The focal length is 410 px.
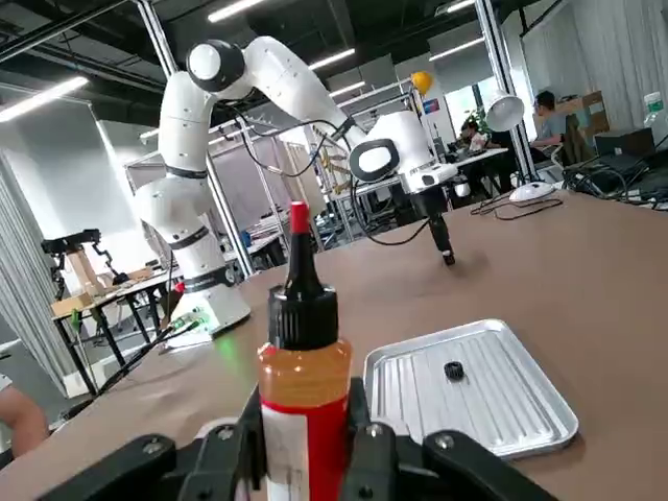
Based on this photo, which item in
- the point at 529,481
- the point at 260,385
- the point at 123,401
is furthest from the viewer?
the point at 123,401

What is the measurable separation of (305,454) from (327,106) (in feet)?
2.62

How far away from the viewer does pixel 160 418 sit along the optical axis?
64.9 centimetres

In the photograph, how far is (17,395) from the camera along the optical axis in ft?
3.98

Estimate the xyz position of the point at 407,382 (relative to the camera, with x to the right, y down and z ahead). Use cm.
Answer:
(8.9, 16.1, 49.9)

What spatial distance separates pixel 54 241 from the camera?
3000mm

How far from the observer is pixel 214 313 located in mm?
979

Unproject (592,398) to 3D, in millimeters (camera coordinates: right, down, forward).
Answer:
(241, 137, 376)

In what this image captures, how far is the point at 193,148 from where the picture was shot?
92.7 centimetres

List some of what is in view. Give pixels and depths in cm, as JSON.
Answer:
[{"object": "tray", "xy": [501, 402], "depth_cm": 40.4}, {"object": "oil bottle", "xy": [303, 386], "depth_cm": 11.3}]

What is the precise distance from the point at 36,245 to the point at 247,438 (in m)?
3.87

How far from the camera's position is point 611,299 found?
0.54 metres

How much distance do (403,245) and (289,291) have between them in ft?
3.84

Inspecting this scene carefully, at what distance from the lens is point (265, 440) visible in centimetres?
12.3

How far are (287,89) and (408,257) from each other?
0.54 meters

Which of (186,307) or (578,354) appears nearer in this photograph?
(578,354)

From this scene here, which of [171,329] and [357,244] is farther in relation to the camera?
[357,244]

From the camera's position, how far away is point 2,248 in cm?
308.6
